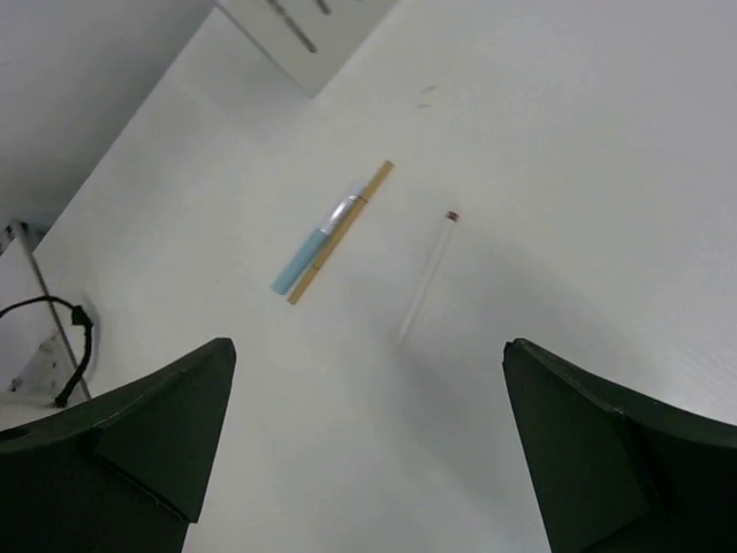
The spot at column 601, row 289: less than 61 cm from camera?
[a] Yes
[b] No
[a] Yes
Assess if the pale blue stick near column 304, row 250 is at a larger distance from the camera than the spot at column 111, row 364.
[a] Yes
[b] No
[b] No
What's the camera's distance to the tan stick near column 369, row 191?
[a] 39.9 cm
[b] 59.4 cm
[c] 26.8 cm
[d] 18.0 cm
[a] 39.9 cm
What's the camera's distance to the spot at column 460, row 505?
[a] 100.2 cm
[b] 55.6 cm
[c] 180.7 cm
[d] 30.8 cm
[d] 30.8 cm
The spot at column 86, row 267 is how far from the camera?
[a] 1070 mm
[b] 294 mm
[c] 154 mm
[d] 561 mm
[d] 561 mm
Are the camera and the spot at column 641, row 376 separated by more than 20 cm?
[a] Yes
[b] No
[a] Yes
